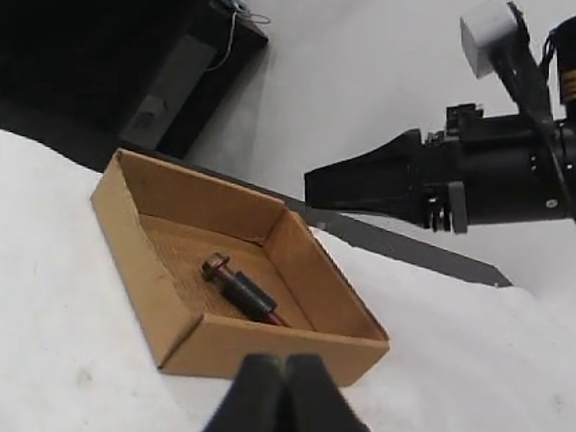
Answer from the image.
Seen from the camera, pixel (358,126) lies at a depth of 1.241 m.
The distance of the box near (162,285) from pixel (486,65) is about 0.219 m.
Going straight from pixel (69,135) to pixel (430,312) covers 0.367 m.
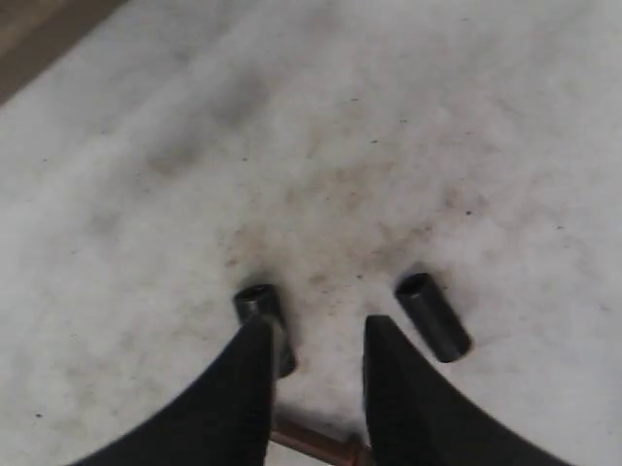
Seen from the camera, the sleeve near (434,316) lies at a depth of 0.195 m.
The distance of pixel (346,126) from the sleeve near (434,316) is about 0.085 m.
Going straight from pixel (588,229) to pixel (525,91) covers 0.070 m.
